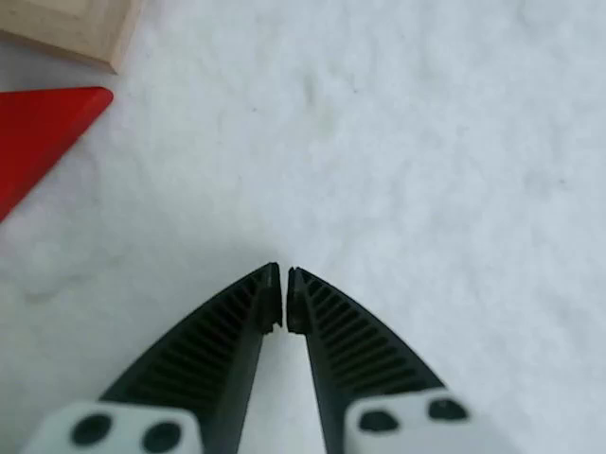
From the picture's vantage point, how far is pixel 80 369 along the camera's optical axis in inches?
5.03

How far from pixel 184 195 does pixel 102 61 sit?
0.151 ft

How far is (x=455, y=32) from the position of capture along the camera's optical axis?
0.137m

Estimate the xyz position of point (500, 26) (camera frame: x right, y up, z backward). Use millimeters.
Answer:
(60, 65, -137)

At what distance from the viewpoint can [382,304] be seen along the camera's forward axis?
0.433 ft

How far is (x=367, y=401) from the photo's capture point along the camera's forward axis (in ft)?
0.254

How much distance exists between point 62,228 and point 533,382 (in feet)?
0.497

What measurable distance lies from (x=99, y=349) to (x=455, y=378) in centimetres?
10.8

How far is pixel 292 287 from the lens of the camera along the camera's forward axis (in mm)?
120

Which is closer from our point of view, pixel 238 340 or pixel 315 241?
pixel 238 340

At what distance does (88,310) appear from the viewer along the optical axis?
0.129 m

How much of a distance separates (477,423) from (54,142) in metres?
0.127

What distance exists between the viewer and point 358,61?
0.442ft

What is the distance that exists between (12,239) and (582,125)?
18.0 centimetres

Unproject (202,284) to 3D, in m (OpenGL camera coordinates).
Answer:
(-0.034, -0.017, -0.130)

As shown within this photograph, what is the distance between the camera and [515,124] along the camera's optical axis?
136 mm

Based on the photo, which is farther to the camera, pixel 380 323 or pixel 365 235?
pixel 365 235

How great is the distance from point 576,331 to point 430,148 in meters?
0.073

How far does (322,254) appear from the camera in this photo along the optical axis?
0.132m

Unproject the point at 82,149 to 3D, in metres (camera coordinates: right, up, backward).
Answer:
(-0.069, 0.023, -0.129)
